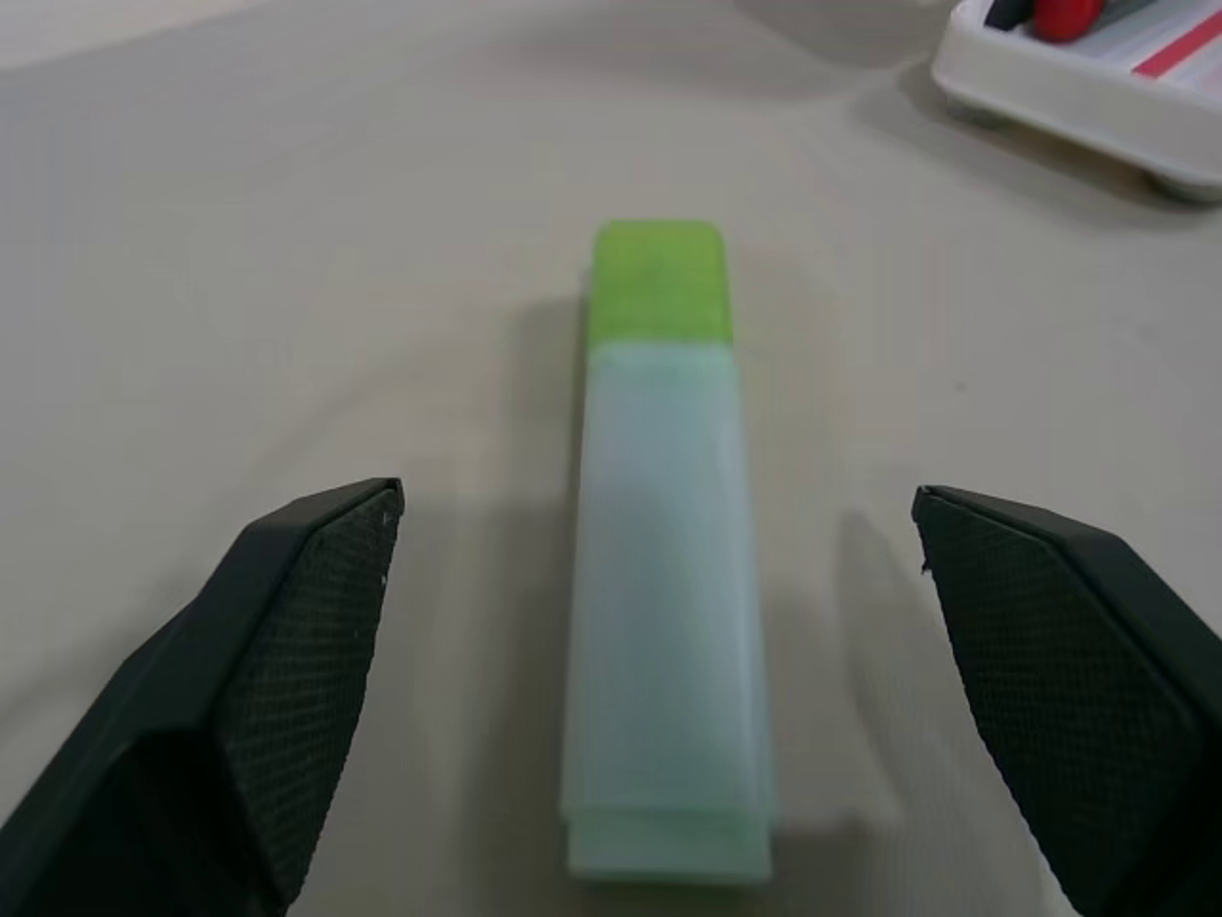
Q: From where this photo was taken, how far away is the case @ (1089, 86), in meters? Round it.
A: Somewhere near 0.17 m.
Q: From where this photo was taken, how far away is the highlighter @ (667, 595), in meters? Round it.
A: Somewhere near 0.09 m.
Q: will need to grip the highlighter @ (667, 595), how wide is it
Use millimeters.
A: My estimate is 24 mm.
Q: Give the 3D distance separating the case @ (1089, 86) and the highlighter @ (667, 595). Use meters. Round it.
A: I get 0.16 m.
